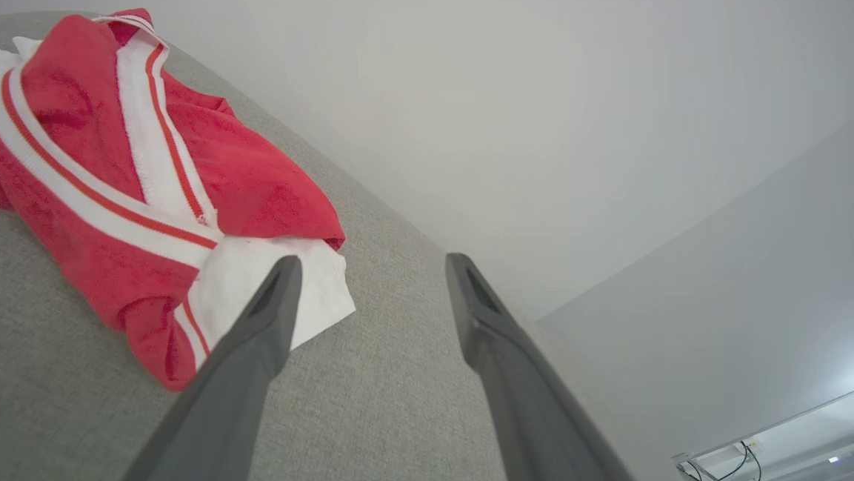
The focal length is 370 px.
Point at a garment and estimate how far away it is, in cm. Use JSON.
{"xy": [164, 202], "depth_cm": 14.2}
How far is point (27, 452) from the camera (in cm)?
12.1
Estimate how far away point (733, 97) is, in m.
0.547
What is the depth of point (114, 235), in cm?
13.3
